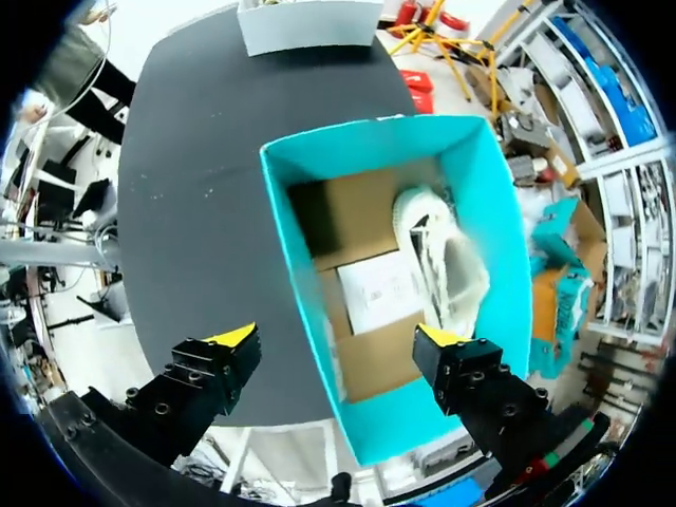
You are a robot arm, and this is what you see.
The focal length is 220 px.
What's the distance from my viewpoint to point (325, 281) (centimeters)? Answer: 33.9 centimeters.
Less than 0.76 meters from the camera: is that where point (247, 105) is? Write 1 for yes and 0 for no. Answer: 1
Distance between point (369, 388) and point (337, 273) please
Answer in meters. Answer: 0.217 meters.
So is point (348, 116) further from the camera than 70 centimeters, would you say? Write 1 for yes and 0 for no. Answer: 0
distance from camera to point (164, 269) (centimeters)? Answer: 31.3 centimeters.
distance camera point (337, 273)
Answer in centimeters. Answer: 34.2 centimeters.
